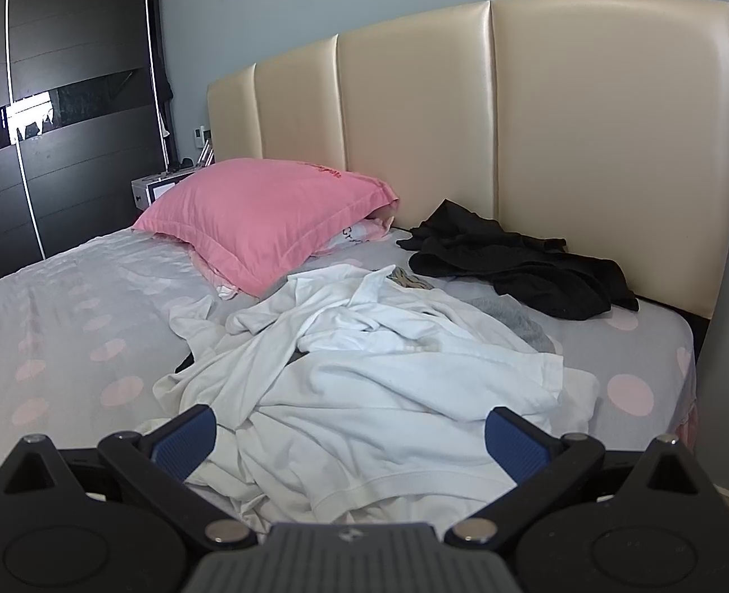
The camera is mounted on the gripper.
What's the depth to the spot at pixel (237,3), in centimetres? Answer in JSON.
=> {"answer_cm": 140.0}
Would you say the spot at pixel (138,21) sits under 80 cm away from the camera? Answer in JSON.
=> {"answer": false}
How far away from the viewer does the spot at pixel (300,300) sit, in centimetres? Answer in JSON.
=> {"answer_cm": 50.5}
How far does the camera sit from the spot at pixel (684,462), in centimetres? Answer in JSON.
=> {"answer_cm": 6.8}
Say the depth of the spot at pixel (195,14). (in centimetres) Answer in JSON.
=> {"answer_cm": 166.9}
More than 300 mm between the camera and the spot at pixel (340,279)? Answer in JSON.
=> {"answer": true}
